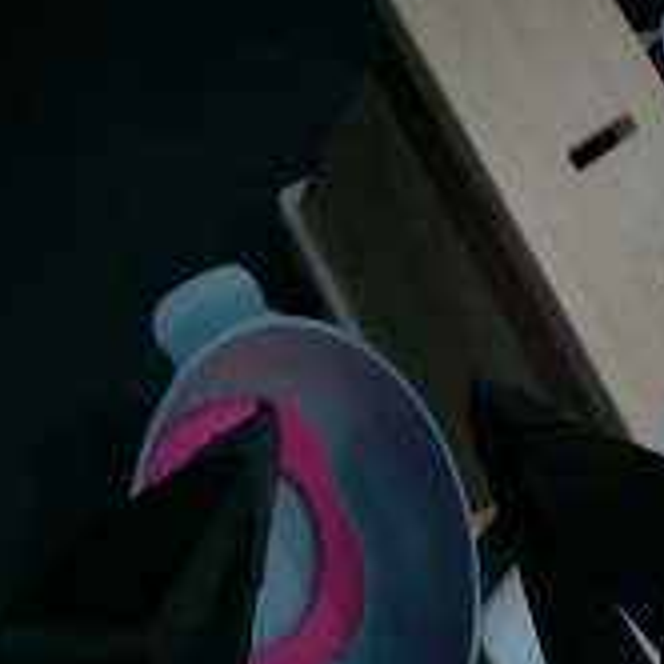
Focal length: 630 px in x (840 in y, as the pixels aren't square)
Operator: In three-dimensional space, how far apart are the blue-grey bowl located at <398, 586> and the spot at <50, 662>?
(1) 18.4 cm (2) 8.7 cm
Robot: (1)
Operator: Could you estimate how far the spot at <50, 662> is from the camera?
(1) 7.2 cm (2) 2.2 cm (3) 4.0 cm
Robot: (1)
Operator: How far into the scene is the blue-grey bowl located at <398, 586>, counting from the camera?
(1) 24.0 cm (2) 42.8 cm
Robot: (1)
